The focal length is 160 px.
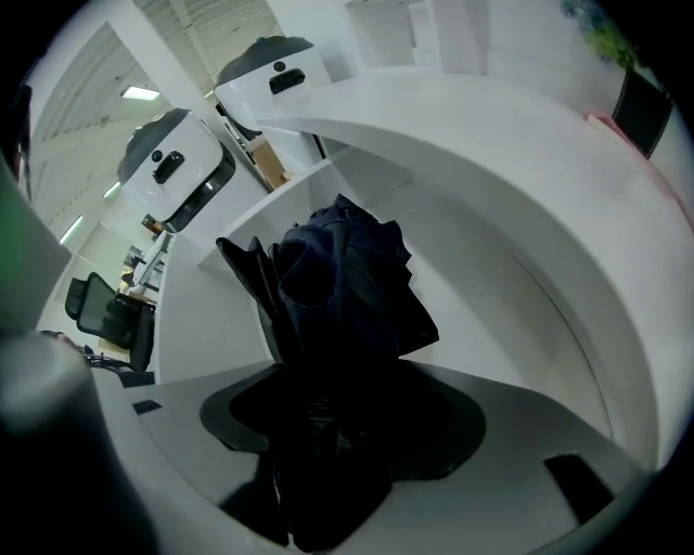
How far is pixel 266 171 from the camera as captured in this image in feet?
1.764

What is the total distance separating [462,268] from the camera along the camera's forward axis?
15.5cm

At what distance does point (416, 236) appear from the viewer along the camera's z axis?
0.186 metres

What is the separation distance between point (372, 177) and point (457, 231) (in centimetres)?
12.5

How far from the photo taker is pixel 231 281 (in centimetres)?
18.8

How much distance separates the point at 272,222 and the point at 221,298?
10.5cm

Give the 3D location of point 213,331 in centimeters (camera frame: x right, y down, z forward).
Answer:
(-12.8, 5.1, 12.7)

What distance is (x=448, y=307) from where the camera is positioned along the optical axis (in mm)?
145

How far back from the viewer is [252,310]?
0.659ft

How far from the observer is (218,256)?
0.157m

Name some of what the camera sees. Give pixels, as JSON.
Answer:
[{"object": "folded dark navy umbrella", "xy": [347, 283]}, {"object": "open white drawer", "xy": [510, 315]}]

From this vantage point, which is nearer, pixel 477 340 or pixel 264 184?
pixel 477 340

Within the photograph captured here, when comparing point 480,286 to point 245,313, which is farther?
point 245,313

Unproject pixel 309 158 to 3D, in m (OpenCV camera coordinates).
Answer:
(-0.046, -0.147, 0.174)

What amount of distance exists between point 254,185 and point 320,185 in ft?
3.137

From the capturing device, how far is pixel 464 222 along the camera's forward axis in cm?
17.4

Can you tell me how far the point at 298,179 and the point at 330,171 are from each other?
0.116ft

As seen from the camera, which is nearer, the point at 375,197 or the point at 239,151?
the point at 375,197
